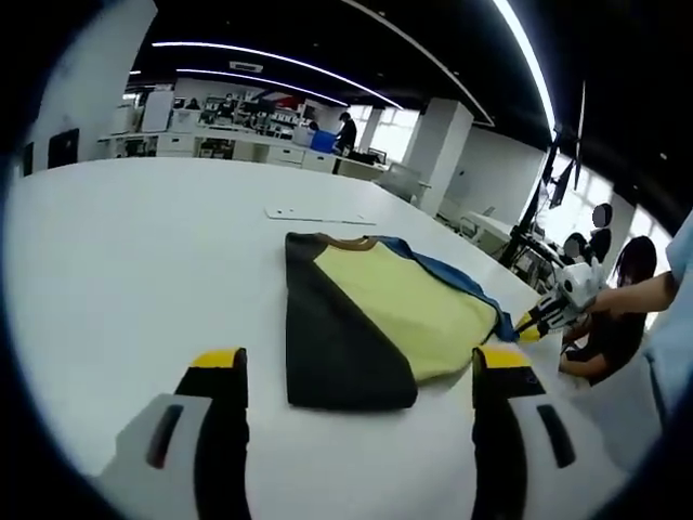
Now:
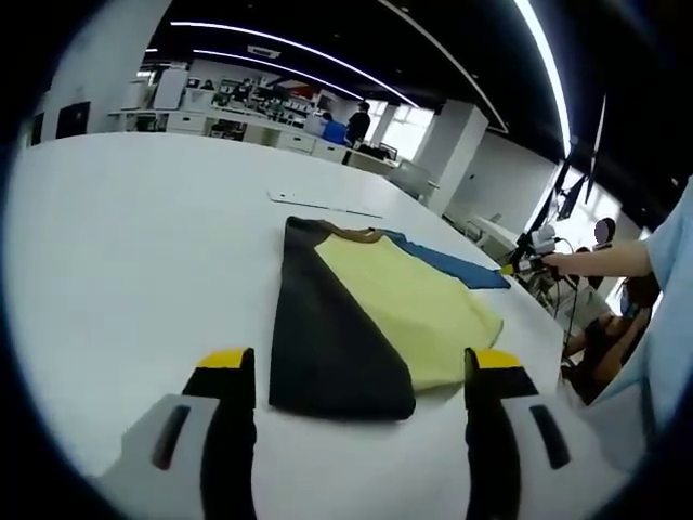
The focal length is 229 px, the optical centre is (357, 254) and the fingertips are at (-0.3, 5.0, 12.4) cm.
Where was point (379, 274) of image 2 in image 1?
[376, 279]
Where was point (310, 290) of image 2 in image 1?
[314, 298]
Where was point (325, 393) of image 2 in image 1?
[335, 389]
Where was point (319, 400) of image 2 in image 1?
[330, 395]
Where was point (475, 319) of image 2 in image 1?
[472, 314]
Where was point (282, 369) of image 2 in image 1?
[295, 372]
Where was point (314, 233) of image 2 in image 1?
[312, 246]
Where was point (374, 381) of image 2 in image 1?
[378, 376]
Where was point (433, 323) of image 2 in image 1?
[431, 321]
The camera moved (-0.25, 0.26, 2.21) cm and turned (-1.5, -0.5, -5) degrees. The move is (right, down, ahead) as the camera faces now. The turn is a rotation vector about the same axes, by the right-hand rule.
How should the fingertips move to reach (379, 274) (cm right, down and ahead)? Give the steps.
Same point in image 1: (376, 279)
Lens distortion: small
Corrected for the turn = (376, 279) rotated by (1.5, 0.5, 5) degrees = (376, 275)
Disparity in x = 376 - 379 = -3 px, too small to triangulate
Depth by eye ≈ 32.3 cm
Right of the camera = (x - centre x) × depth / focal length = (379 - 357) × 32.3 / 229 = 3.1 cm
Down from the camera = (y - centre y) × depth / focal length = (274 - 254) × 32.3 / 229 = 2.8 cm
Offset = (right, down, depth) - fingertips = (3.1, 2.8, 32.3) - (-0.3, 5.0, 12.4) = (3.4, -2.2, 19.9) cm
Between the fingers? no
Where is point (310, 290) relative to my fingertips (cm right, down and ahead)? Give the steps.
Same point in image 1: (314, 298)
Lens distortion: small
Corrected for the turn = (314, 298) rotated by (1.5, 0.5, 5) degrees = (313, 288)
Disparity in x = 313 - 310 = 3 px, too small to triangulate
Depth by eye ≈ 22.2 cm
Right of the camera ≈ -4.7 cm
Down from the camera ≈ 3.6 cm
Offset = (right, down, depth) - fingertips = (-4.7, 3.6, 22.2) - (-0.3, 5.0, 12.4) = (-4.4, -1.4, 9.8) cm
Between the fingers? no
